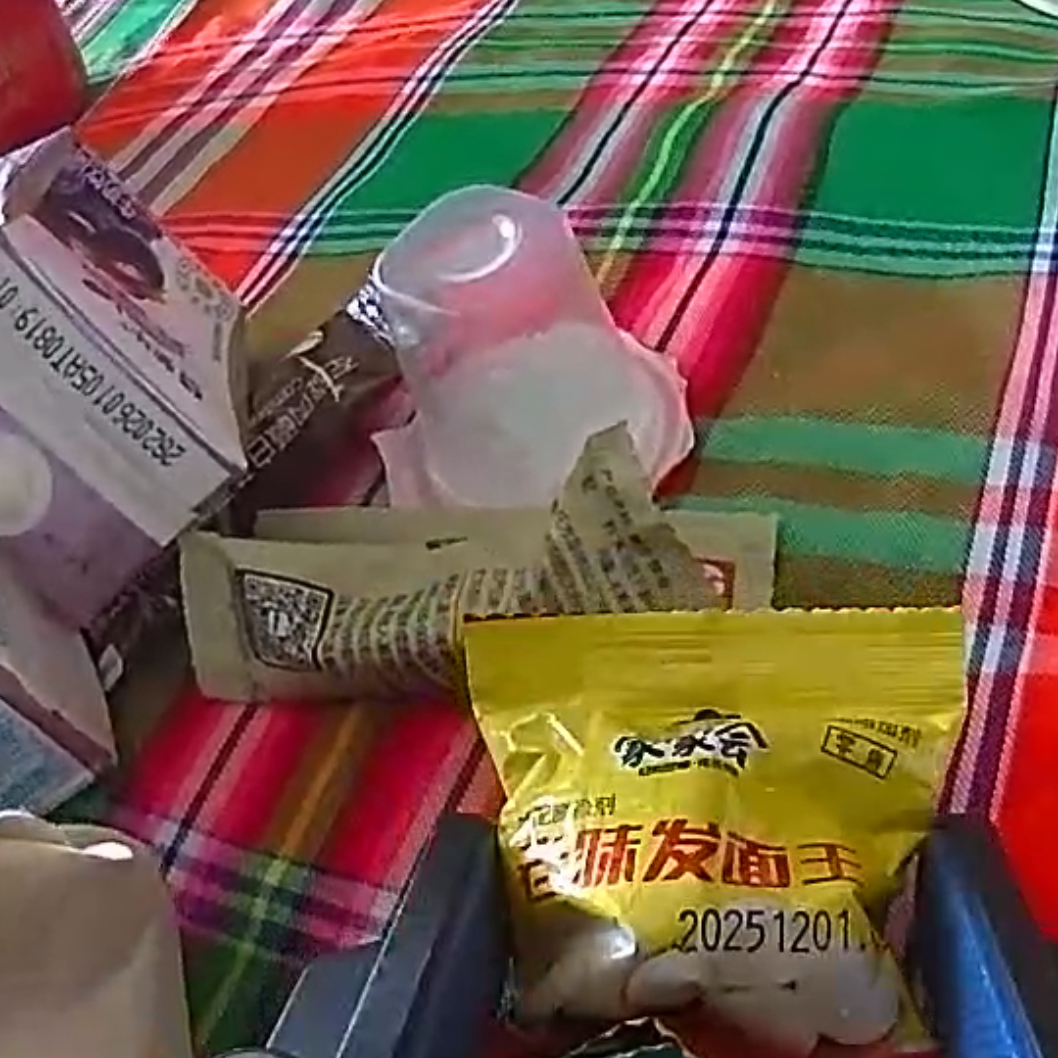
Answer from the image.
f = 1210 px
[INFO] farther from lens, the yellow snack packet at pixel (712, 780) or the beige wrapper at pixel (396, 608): the beige wrapper
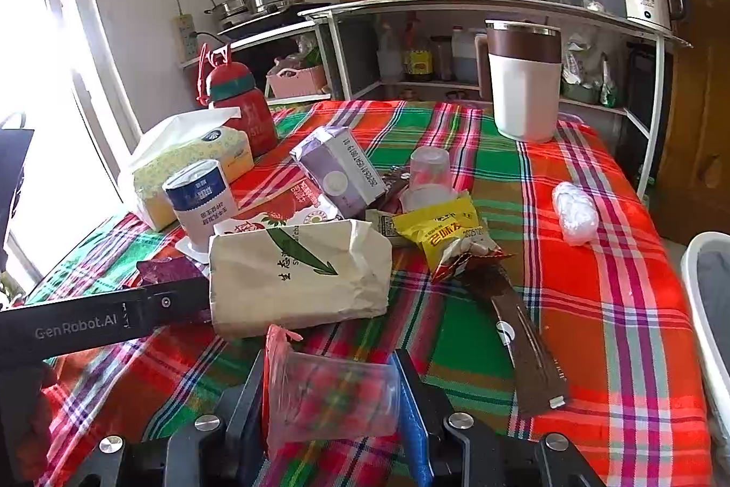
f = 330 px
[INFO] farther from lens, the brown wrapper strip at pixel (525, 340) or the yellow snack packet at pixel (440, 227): the yellow snack packet
